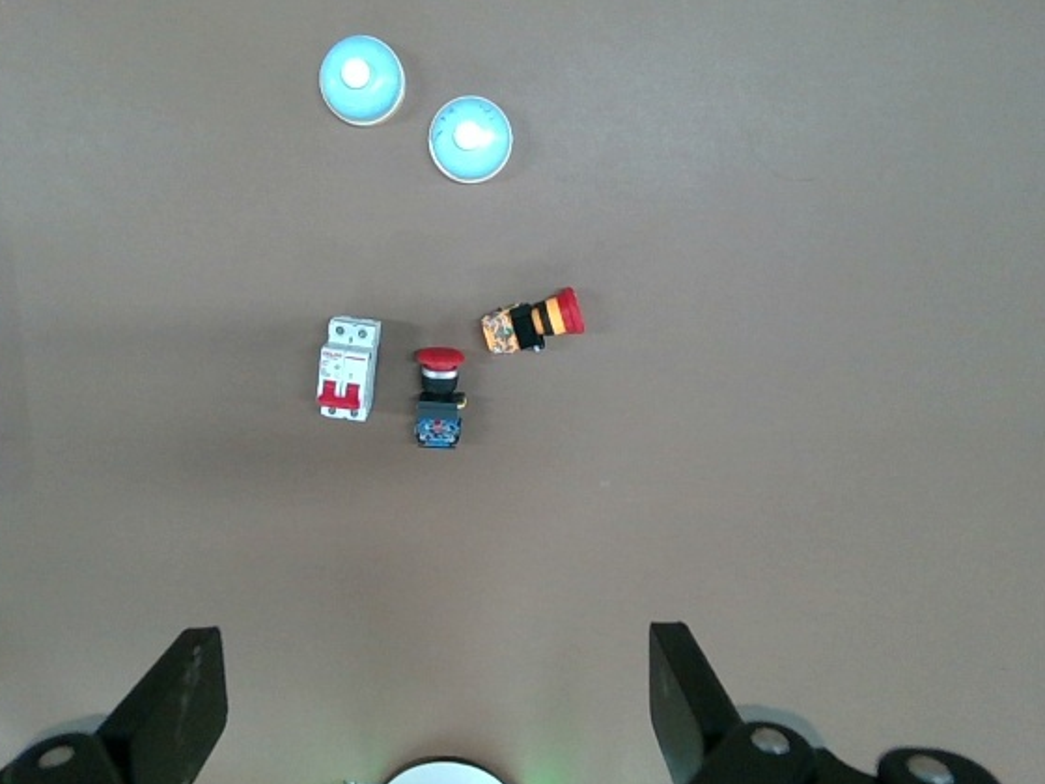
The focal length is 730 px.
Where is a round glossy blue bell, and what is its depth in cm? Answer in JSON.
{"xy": [361, 77], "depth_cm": 51.3}
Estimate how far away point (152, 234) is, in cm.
58.1
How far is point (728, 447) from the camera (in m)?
0.607
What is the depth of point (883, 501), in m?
0.613
